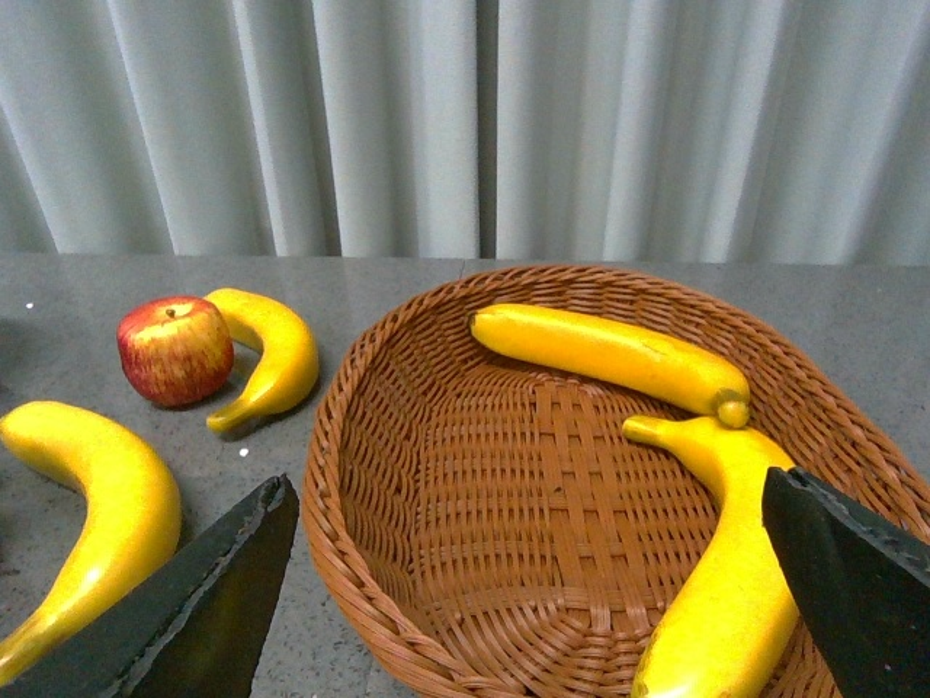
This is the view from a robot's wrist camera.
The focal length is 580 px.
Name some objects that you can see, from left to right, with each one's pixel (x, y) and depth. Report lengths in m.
1. yellow banana: [131, 528], 0.253 m
2. red apple: [175, 351], 0.367 m
3. yellow banana: [286, 370], 0.379 m
4. brown wicker basket: [487, 524], 0.287 m
5. yellow banana: [696, 380], 0.323 m
6. yellow banana: [730, 624], 0.197 m

